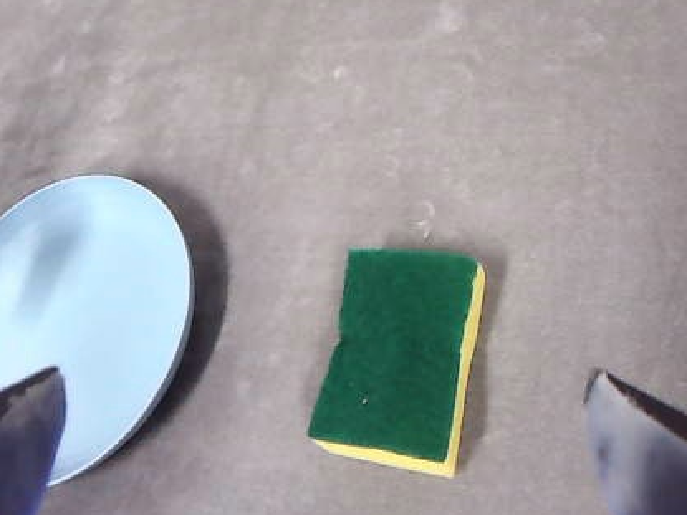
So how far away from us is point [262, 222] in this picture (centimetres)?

Roughly 45.6cm from the viewpoint.

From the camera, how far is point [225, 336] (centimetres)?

Around 43.5cm.

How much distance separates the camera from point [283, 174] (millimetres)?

Approximately 464mm.

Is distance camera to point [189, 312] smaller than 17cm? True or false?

false

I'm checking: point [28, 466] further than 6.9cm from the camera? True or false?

true

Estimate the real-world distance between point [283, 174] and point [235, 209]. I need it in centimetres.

They're about 3.8cm apart.

